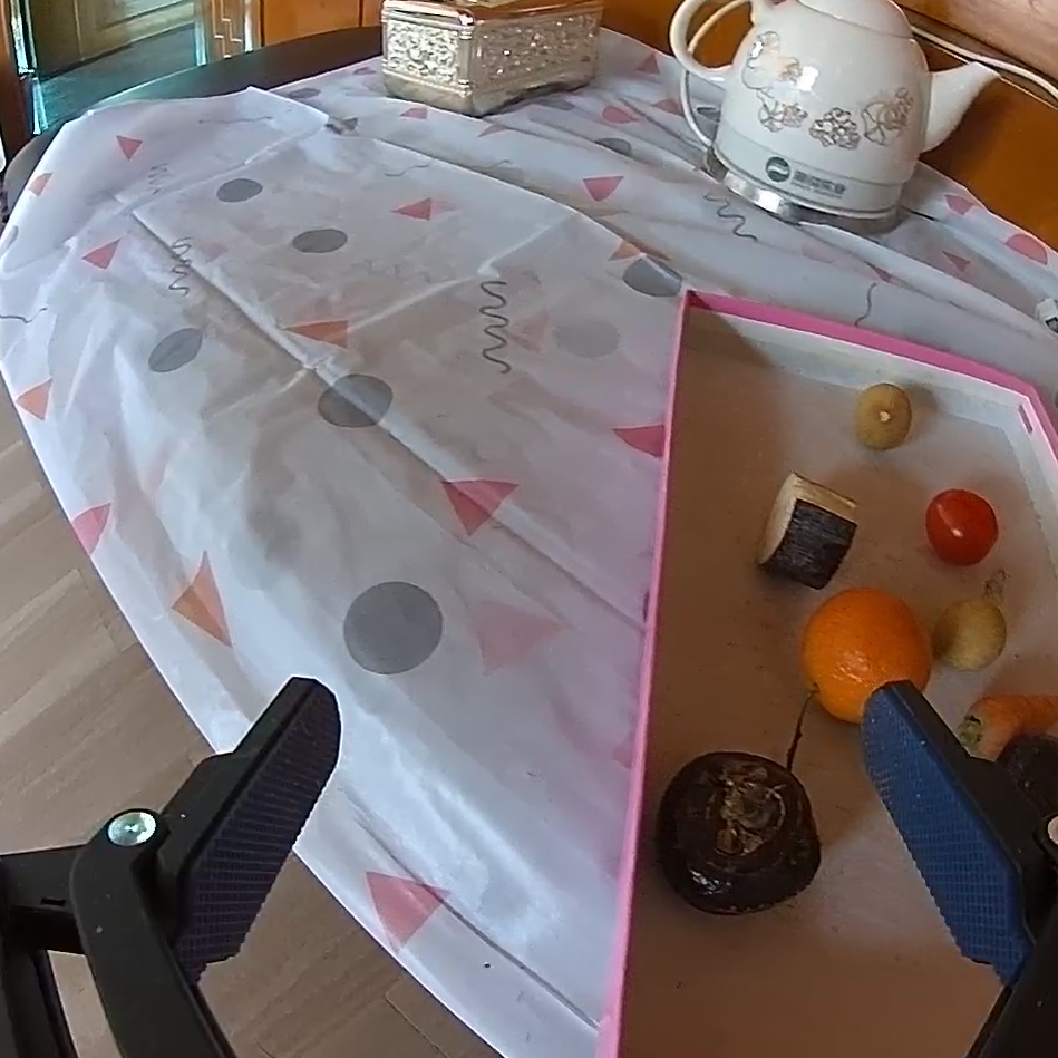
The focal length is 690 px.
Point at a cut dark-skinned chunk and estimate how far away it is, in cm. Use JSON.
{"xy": [808, 530], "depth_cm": 21.1}
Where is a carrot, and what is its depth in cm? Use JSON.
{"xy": [1018, 714], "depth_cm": 18.4}
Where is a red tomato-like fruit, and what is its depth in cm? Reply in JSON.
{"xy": [962, 527], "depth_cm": 23.6}
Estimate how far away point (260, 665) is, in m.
0.203
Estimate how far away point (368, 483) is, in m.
0.235
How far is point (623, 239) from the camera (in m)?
0.361
